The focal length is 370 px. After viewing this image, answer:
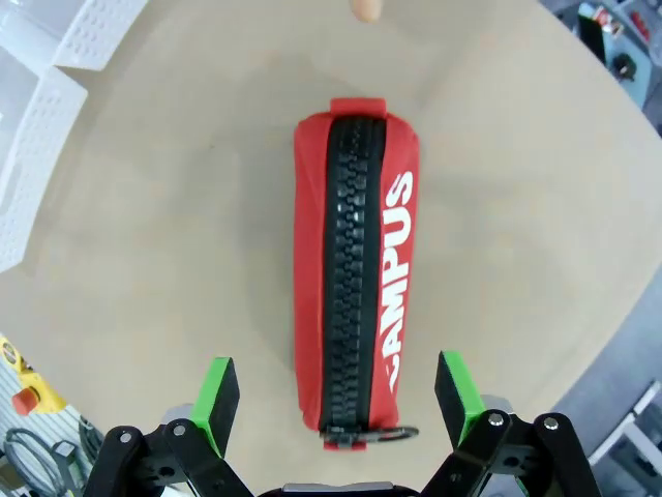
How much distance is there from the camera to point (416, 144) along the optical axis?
19.8 cm

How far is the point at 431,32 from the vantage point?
0.240 meters

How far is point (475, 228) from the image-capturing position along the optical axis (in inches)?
10.63

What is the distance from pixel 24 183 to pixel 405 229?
0.310 m

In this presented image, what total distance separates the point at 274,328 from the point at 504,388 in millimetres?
208

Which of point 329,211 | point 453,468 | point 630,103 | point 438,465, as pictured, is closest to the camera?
point 453,468

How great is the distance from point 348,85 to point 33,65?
240mm

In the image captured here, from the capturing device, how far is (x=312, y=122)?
0.193 metres

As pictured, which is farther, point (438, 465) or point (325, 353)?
point (438, 465)

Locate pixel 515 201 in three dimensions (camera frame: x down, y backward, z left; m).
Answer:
(-0.041, -0.263, -0.140)

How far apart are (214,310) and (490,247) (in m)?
0.225

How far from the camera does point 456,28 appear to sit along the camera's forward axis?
9.37 inches

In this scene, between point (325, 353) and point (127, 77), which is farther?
point (127, 77)

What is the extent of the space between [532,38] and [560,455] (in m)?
0.291

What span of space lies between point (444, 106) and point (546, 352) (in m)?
0.225

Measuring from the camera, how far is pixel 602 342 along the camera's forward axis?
0.927ft

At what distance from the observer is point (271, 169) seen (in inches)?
10.63

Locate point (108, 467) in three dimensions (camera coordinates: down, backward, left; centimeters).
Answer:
(5.4, -7.3, 5.7)

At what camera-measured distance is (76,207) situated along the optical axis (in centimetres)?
28.5

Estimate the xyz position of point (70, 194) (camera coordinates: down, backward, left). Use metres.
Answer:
(-0.056, -0.283, 0.237)

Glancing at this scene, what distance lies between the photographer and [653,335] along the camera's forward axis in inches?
47.01

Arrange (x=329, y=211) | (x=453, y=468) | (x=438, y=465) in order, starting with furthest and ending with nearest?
(x=438, y=465) > (x=329, y=211) > (x=453, y=468)
